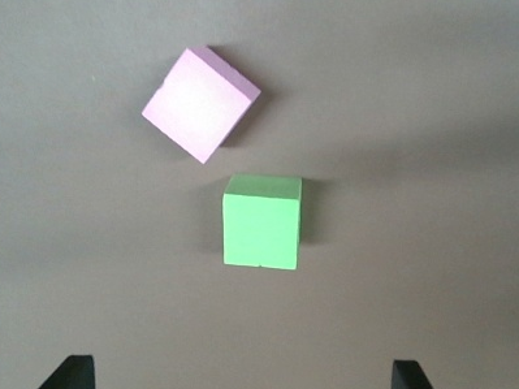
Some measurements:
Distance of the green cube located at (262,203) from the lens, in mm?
391 mm.
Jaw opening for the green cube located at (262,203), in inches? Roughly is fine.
2 in.
